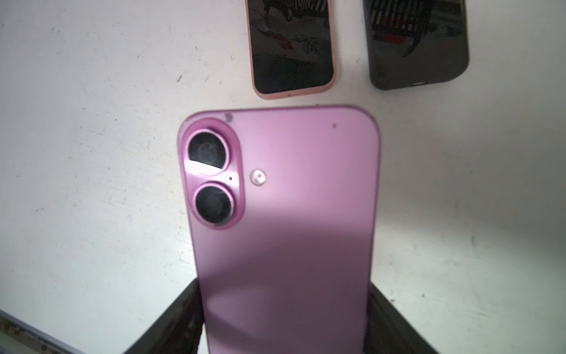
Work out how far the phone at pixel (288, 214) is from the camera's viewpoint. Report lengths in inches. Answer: 2.8 inches.
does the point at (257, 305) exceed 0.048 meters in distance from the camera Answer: Yes.
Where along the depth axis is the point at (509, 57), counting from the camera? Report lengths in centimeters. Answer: 16.1 centimeters.
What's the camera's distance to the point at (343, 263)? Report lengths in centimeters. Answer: 7.2 centimeters.
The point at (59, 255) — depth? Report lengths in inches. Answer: 8.3 inches.
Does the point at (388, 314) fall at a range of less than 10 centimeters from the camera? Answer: Yes.
